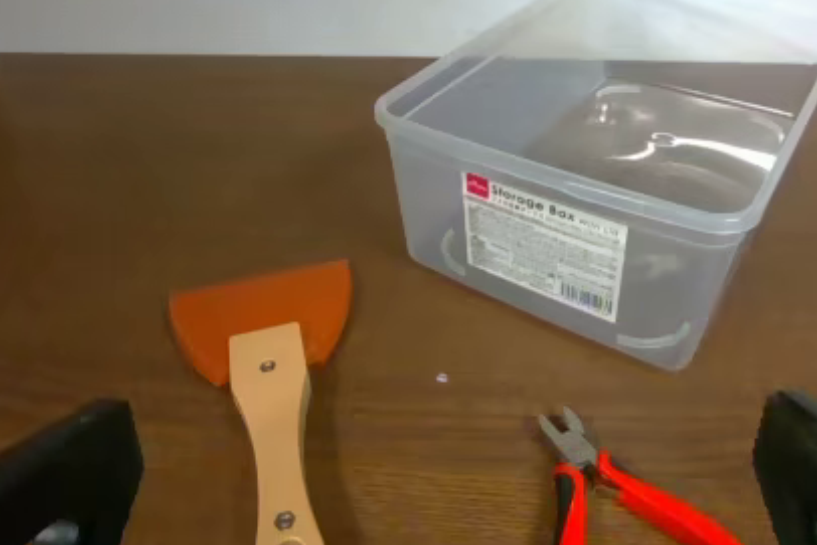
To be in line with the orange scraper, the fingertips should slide 98 millimetres to the left.
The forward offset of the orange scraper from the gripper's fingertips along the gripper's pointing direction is 198 millimetres.
